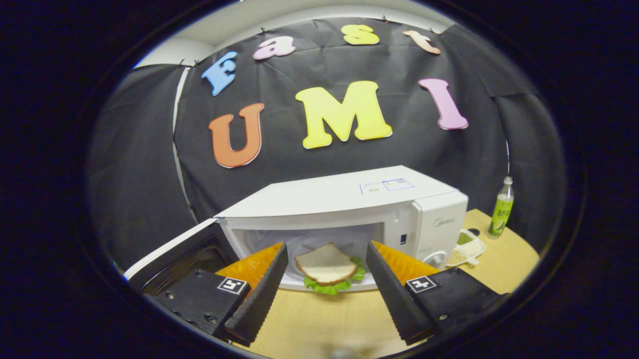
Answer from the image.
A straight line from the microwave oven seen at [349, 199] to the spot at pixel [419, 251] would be 5 in long.
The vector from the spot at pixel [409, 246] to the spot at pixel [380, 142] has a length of 19 in.
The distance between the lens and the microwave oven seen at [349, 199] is 9 in.
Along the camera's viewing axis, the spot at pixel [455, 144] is 20 in out.
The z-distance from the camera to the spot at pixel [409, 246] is 8 in.
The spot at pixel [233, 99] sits 24 in from the camera.
